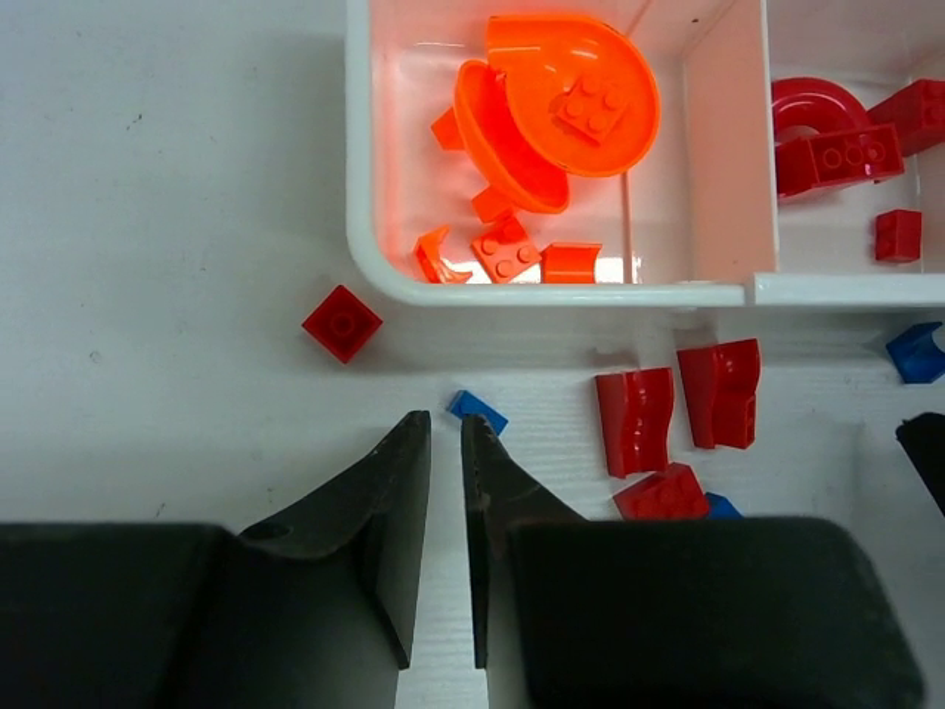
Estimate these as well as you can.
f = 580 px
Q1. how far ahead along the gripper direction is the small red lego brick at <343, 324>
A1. 1.1 in

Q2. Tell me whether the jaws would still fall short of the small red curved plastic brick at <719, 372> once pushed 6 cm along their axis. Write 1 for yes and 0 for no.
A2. 0

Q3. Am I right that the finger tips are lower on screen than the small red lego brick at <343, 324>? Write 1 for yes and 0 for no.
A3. 1

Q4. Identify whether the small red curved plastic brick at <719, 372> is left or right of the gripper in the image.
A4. Right

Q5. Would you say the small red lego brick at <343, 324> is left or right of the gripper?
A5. Left

